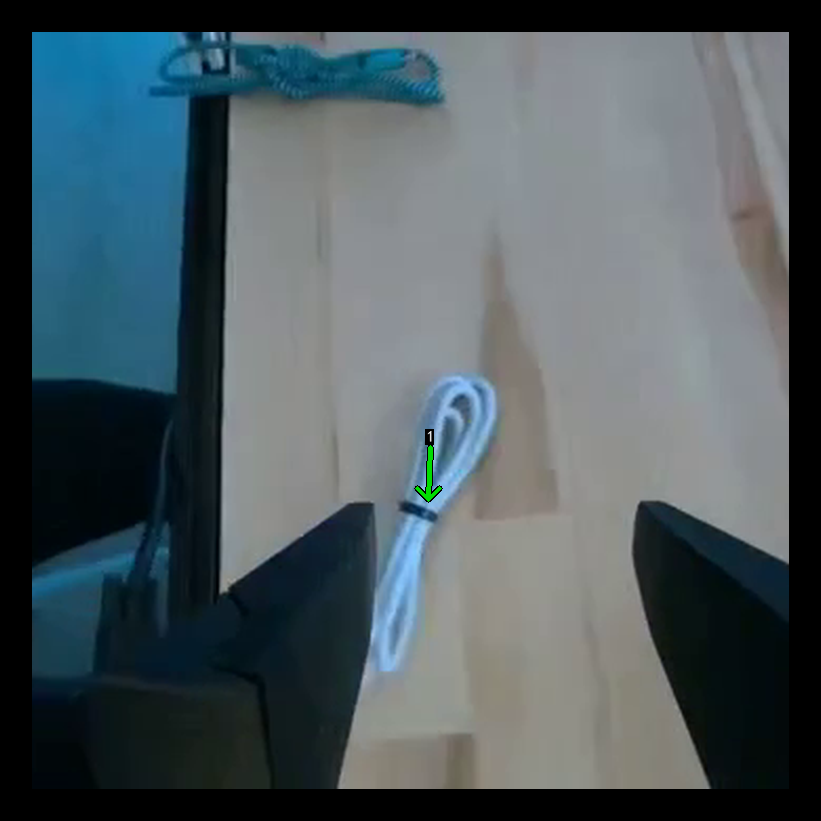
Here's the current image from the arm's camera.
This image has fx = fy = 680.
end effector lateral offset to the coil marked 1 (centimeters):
2 to the left
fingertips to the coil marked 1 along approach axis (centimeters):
12
